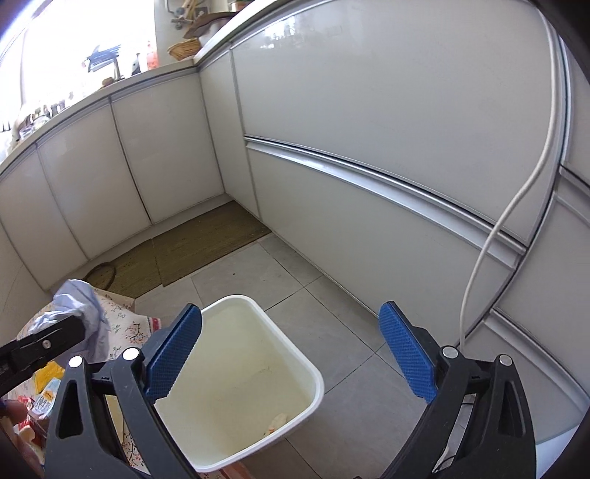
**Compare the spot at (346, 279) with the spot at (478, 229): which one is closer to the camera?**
The spot at (478, 229).

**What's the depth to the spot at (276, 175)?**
59 cm.

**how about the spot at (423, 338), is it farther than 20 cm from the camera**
No.

